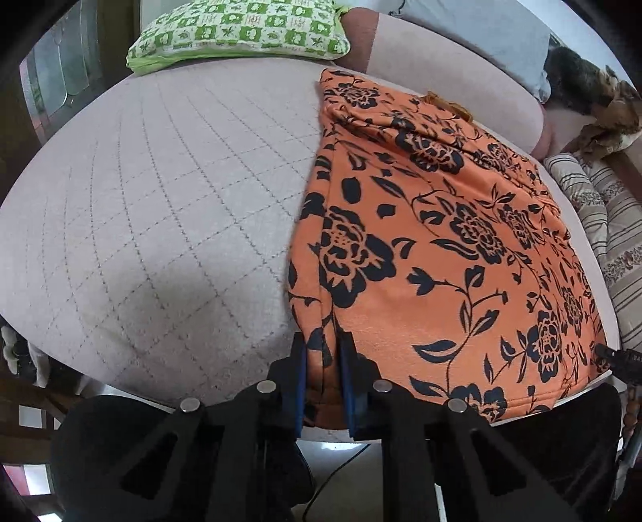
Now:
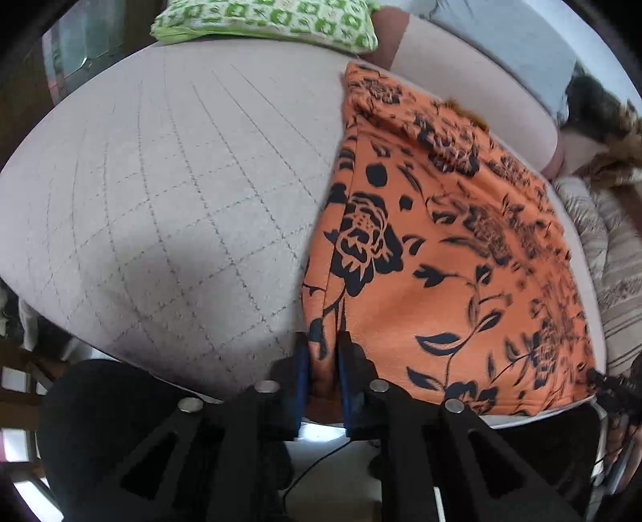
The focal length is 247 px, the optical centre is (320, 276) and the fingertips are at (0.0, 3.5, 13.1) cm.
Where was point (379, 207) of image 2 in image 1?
[354, 223]
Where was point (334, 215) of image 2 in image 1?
[315, 227]
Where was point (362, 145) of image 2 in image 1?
[338, 156]
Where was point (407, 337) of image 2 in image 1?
[405, 347]
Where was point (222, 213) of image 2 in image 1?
[203, 245]
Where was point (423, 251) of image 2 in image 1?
[414, 254]
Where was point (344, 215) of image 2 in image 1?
[323, 229]
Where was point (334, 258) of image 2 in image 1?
[320, 271]
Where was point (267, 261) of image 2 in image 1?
[251, 289]
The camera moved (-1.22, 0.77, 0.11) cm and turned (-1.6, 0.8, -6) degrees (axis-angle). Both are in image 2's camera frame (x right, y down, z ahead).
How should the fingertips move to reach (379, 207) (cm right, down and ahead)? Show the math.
Same point in image 1: (354, 223)
Lens distortion: too large to triangulate
Depth ≈ 16.9 cm
Right of the camera ≈ 4.3 cm
Down from the camera ≈ -5.0 cm
Offset = (right, down, depth) - fingertips = (4.3, -5.0, 16.9) - (0.0, 3.5, 13.1) = (4.3, -8.5, 3.8) cm
Would closing now pinch that exact spot? no
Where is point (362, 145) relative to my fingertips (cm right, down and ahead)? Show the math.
Same point in image 1: (338, 156)
Lens distortion: too large to triangulate
Depth ≈ 20.0 cm
Right of the camera ≈ 3.8 cm
Down from the camera ≈ -12.0 cm
Offset = (right, down, depth) - fingertips = (3.8, -12.0, 20.0) - (0.0, 3.5, 13.1) = (3.8, -15.5, 6.9) cm
Would closing now pinch that exact spot? no
